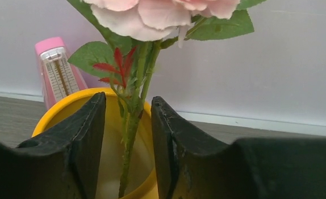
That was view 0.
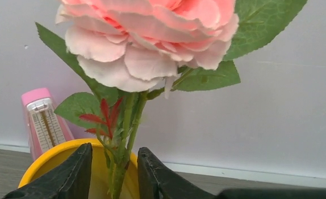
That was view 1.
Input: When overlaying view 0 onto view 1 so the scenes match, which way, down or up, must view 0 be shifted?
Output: down
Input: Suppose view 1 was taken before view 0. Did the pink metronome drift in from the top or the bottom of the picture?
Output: the bottom
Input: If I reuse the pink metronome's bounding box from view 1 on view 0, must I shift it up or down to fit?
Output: up
